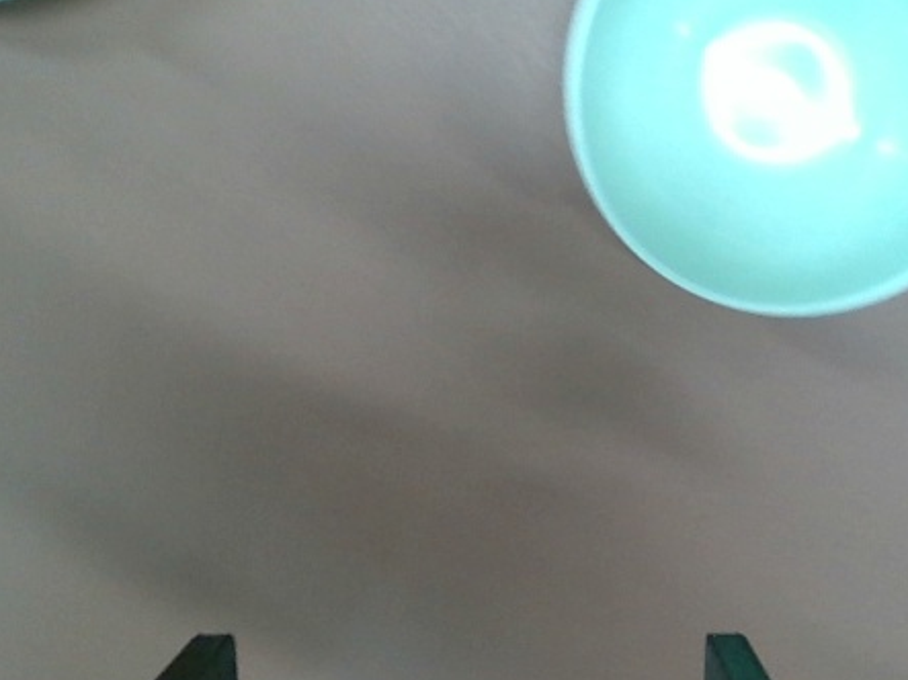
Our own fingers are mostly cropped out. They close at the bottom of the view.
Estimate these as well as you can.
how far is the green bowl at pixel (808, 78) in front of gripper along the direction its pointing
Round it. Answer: 4 inches
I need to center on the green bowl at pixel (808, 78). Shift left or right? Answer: Right
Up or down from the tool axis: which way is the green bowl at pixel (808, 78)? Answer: Up
